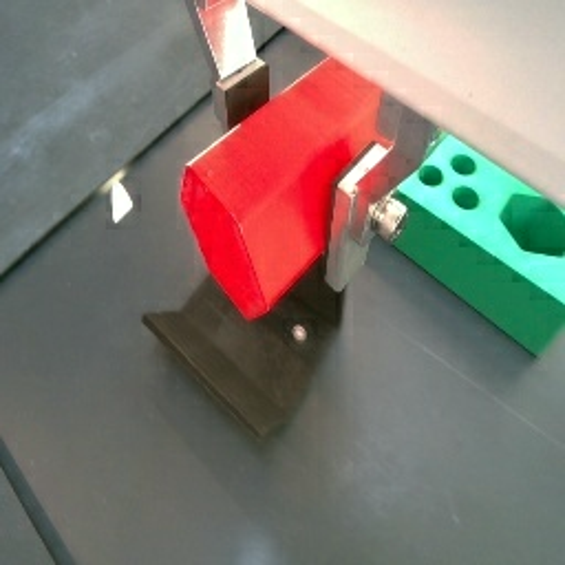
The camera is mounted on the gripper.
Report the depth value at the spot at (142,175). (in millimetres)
397 mm
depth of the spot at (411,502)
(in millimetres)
227 mm
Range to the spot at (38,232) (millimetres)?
351 mm
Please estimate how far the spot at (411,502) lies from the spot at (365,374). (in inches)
2.9 in
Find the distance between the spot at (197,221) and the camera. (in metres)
0.136 m
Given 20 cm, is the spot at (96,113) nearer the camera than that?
no
